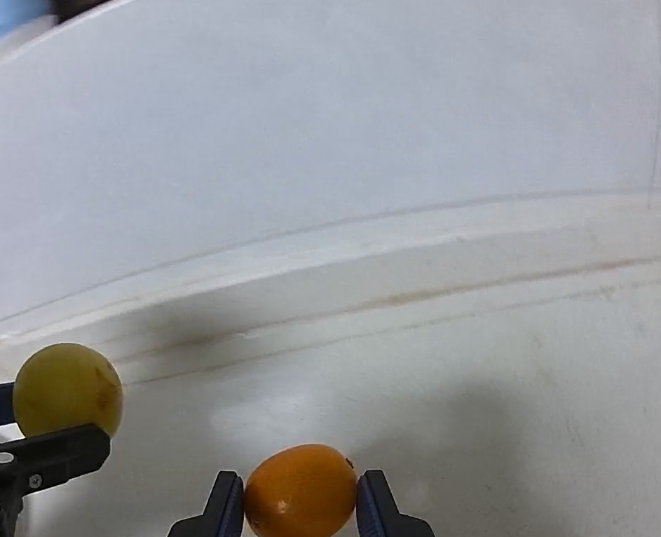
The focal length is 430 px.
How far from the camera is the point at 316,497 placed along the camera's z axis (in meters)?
0.105

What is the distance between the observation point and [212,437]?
0.240 metres

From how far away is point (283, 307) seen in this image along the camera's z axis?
31.5cm

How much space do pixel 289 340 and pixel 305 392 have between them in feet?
0.175

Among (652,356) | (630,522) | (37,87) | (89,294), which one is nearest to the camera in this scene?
(630,522)

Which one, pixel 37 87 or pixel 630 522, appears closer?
pixel 630 522

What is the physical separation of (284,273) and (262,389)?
0.271ft

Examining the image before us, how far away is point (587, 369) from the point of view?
0.239 m

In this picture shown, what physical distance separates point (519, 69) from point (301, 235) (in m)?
0.197

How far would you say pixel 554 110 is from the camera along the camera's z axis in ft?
0.896

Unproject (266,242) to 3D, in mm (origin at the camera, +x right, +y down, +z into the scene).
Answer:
(-45, -19, 302)

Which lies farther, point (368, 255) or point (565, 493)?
point (368, 255)

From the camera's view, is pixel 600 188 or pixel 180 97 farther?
pixel 600 188

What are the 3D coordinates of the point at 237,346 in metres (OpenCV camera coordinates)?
(-0.068, 0.056, 0.307)

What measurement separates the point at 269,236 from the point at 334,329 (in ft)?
0.264

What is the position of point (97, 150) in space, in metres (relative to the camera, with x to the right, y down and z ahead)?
(-0.148, -0.085, 0.248)

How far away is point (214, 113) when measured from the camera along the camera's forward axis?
0.826 ft

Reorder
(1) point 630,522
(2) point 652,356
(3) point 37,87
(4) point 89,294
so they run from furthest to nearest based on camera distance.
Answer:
(4) point 89,294
(2) point 652,356
(3) point 37,87
(1) point 630,522

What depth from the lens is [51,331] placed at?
0.984ft

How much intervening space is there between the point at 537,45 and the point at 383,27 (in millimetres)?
109

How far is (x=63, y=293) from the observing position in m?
0.296

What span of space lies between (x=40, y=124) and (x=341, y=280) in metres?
0.239

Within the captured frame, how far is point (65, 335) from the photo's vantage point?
30.2 cm
